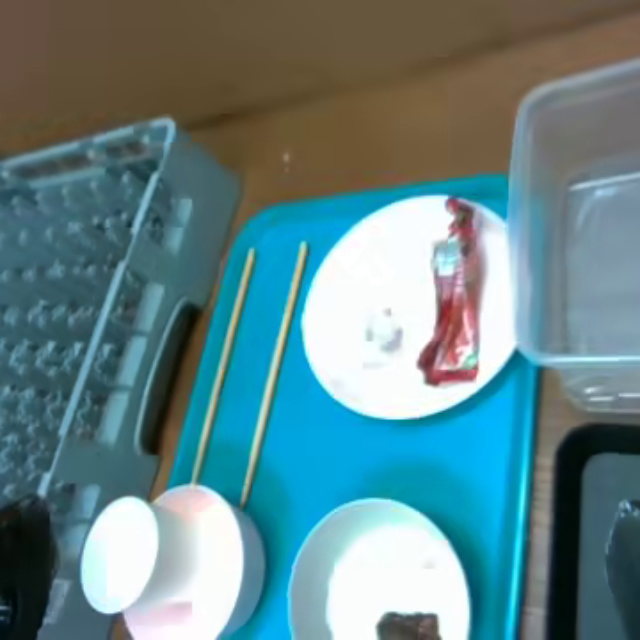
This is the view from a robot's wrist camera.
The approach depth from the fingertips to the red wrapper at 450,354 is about 30 centimeters.
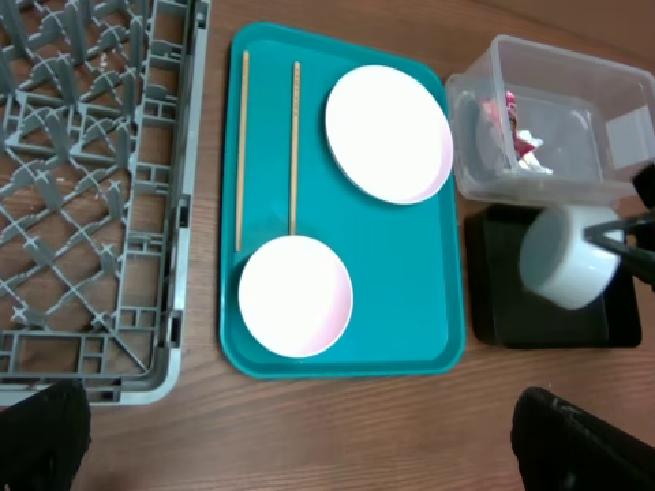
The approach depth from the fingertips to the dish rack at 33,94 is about 36 centimeters.
